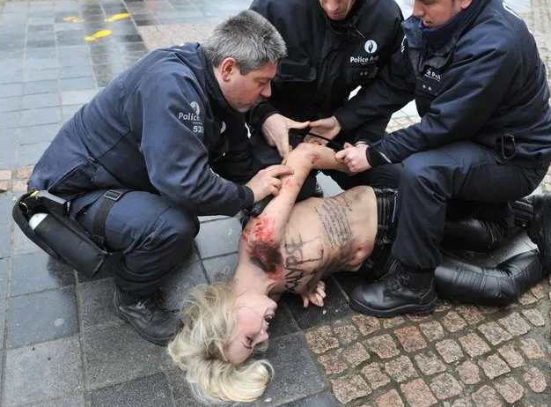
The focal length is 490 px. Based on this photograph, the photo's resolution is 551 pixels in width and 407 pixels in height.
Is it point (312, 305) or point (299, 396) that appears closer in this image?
point (299, 396)

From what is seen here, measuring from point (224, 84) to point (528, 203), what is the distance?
2.38 metres

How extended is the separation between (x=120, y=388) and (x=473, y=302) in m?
2.19

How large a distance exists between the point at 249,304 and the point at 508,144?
5.79 feet

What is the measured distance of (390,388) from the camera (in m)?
2.69

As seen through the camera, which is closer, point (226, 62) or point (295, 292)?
point (226, 62)

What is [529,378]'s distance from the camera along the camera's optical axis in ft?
9.02

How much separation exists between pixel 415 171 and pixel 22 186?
3.13 m

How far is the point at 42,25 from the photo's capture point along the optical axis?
7843mm

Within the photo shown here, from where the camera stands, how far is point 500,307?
3.18 meters

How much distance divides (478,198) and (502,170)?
22 cm

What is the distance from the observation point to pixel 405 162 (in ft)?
9.68

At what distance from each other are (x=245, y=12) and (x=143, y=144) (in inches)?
35.8

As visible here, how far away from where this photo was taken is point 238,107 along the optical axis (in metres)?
2.81

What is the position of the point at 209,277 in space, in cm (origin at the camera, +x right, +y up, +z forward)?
(-44, -50, 335)

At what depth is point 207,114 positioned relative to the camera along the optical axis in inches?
106

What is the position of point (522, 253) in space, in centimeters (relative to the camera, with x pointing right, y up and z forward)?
(170, -34, 341)

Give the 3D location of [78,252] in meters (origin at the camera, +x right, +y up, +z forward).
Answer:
(-1.06, -0.26, 2.66)

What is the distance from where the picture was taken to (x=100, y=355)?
2.78 meters

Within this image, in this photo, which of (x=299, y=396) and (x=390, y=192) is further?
(x=390, y=192)

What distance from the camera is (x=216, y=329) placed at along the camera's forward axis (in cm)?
255
